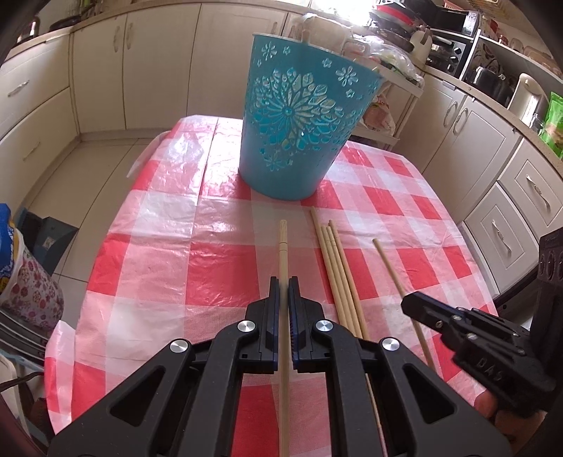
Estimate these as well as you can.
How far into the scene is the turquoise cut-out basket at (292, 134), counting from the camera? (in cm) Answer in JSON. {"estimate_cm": 17.1}
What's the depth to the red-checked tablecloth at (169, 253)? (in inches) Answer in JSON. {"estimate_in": 6.2}
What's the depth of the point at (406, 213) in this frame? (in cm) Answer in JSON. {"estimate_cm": 28.7}
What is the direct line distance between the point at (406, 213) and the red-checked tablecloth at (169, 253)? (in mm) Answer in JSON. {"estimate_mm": 311}
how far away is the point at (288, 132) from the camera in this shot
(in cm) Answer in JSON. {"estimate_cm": 17.0}
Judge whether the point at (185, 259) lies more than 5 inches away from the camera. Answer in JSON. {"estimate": true}
